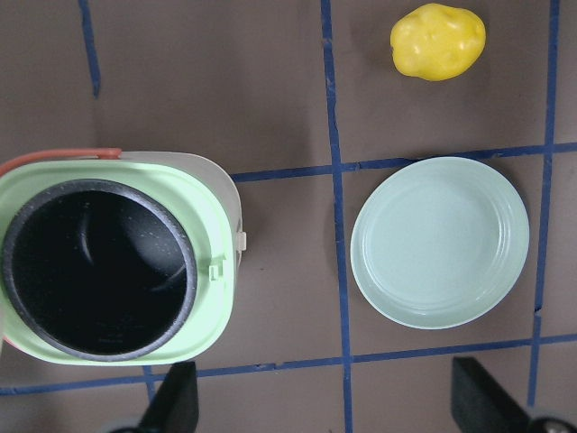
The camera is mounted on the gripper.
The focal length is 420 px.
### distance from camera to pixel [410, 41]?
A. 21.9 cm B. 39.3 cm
B. 39.3 cm

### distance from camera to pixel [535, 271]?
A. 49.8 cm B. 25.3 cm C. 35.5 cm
A. 49.8 cm

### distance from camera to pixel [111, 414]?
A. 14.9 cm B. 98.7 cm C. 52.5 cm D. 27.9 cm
C. 52.5 cm

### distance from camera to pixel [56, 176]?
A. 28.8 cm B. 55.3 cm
A. 28.8 cm

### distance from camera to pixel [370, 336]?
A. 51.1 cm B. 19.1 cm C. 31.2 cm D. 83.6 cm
A. 51.1 cm

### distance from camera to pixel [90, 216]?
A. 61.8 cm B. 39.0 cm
B. 39.0 cm

